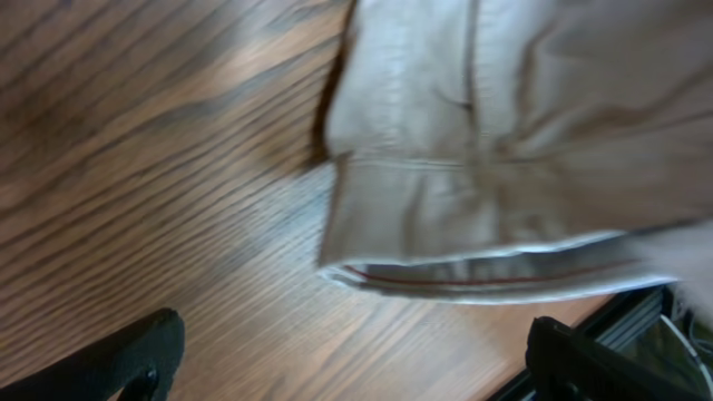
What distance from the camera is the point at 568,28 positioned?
174 mm

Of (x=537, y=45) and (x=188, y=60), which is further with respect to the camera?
(x=537, y=45)

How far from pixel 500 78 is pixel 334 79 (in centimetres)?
8.1

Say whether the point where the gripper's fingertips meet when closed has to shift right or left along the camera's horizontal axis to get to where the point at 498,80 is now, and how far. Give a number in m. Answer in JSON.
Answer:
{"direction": "right", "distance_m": 0.068}

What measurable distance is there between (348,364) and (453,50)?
198mm

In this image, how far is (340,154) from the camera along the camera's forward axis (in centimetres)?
16.4

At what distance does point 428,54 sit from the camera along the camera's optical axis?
0.525 feet

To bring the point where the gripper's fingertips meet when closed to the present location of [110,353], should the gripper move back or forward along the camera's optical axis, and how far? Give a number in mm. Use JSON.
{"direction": "back", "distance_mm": 27}

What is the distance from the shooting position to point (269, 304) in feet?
0.627

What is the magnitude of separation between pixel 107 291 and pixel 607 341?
0.427 m

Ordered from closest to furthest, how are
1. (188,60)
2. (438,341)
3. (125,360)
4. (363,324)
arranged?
(125,360) < (188,60) < (363,324) < (438,341)

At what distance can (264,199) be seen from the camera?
0.540ft

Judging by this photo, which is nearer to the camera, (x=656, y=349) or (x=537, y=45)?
(x=537, y=45)

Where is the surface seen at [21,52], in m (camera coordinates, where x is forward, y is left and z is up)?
(0.111, 0.104, 0.046)

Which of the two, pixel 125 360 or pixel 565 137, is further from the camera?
pixel 565 137

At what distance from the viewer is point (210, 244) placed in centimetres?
16.3

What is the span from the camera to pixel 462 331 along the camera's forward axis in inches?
10.80

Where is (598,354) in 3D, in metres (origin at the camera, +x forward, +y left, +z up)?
(0.071, -0.048, -0.030)

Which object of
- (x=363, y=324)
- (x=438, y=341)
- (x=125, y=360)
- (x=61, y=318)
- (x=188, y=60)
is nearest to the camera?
(x=125, y=360)

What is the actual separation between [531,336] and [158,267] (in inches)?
5.85

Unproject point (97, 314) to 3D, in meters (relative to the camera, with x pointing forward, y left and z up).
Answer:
(0.157, 0.114, -0.049)

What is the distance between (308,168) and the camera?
166 millimetres

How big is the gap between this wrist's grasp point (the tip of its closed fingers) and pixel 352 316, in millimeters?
131

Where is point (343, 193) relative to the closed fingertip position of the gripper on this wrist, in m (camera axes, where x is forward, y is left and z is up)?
(0.061, 0.006, 0.037)

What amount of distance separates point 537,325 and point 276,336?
0.496 ft

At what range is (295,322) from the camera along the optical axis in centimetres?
20.4
